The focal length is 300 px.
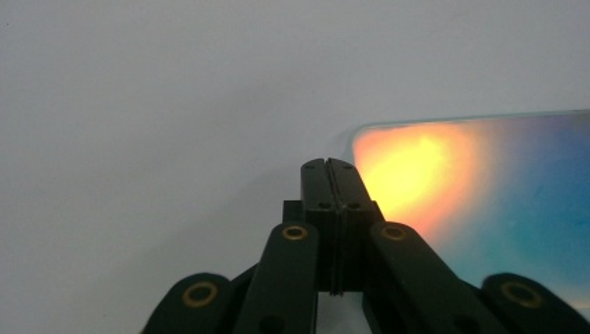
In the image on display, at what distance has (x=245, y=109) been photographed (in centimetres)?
14.1

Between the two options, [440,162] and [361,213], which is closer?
[361,213]

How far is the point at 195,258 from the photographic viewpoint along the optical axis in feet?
0.361

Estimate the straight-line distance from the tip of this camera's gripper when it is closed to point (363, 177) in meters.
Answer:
0.020

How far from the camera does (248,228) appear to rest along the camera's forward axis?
11.4cm

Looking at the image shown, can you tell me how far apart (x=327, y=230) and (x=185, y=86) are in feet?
0.364

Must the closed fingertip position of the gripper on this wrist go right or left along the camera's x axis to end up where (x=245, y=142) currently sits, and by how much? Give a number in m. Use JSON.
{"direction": "left", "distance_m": 0.032}

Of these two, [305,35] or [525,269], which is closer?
[525,269]

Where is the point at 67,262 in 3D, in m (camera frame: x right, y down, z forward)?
(-0.085, 0.035, 0.111)

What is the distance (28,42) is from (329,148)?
181 millimetres

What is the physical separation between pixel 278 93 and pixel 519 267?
0.387 feet

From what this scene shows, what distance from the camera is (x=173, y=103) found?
145 millimetres

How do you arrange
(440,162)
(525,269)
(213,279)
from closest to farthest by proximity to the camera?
(213,279) → (525,269) → (440,162)

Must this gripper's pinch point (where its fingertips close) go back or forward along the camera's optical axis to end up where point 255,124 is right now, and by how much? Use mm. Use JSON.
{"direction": "forward", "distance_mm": 24}

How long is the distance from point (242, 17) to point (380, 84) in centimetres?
8.9

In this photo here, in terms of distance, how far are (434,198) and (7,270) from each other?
0.162 metres

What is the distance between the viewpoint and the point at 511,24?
16.1cm

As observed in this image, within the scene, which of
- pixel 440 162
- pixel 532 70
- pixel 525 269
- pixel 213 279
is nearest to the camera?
pixel 213 279

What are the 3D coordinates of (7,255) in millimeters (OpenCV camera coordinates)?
(-109, 33, 113)

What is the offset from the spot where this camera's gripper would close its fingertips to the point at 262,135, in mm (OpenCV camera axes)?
(-24, -21, 20)

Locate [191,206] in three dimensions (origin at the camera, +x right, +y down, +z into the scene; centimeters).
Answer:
(-4.1, 1.6, 12.0)

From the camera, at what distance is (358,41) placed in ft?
0.524

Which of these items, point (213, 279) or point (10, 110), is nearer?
point (213, 279)

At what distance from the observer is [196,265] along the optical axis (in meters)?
0.109

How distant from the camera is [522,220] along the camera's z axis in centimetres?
11.1

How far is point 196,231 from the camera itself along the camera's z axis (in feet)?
0.376

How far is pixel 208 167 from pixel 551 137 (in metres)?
0.146
